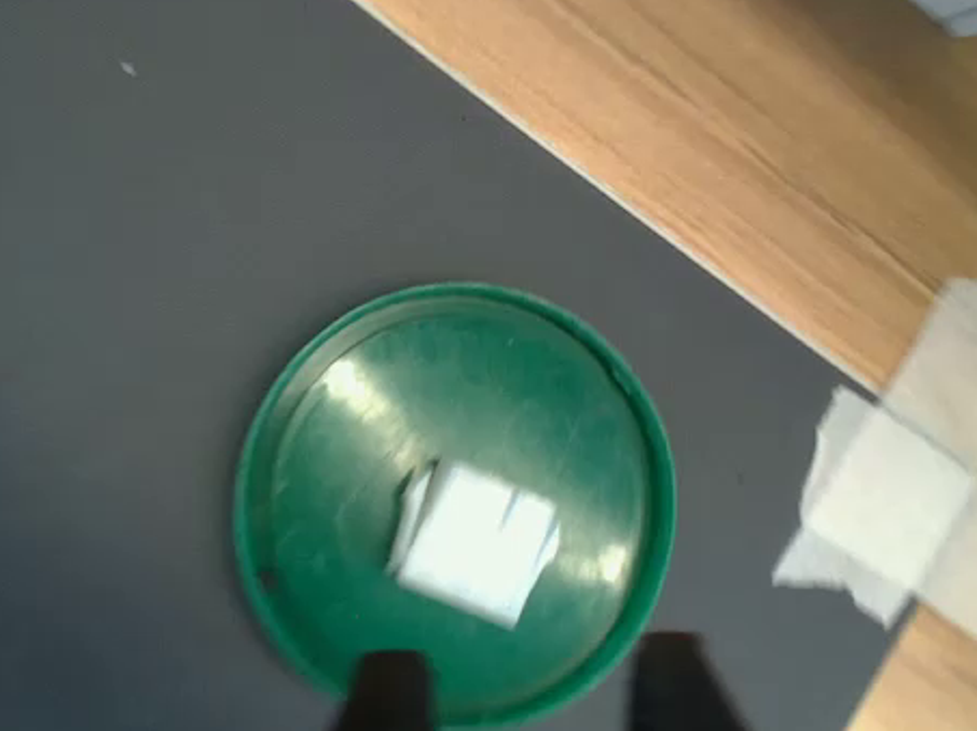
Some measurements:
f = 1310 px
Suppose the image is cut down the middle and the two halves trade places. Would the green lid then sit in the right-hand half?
Yes.
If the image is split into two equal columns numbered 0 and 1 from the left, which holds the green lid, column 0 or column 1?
Column 0.
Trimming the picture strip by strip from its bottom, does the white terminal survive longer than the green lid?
No.
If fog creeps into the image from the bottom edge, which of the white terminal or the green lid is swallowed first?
The white terminal.
